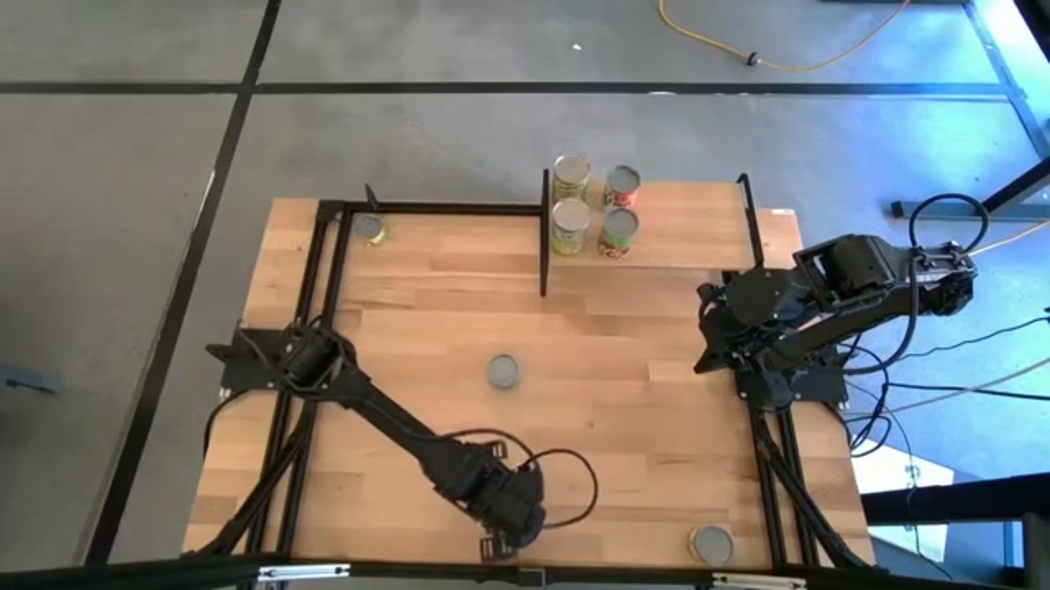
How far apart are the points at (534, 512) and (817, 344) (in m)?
0.542
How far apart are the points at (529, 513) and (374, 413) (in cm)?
24.3
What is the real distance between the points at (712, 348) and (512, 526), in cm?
34.9
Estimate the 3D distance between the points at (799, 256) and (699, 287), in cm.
15.6
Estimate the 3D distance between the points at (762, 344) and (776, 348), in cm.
28.7
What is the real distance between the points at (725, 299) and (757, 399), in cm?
14.6
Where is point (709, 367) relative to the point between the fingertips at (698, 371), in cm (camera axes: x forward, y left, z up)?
-2.9, -0.6, 0.9
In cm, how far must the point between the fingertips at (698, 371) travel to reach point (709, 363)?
3.3
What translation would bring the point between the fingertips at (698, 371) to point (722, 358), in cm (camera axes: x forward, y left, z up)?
-6.4, -1.2, 2.7
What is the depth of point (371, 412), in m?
0.655
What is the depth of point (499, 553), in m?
0.780
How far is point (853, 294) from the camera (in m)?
0.575
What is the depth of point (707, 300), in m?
0.718
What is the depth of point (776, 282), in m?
0.561
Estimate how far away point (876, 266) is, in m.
0.558
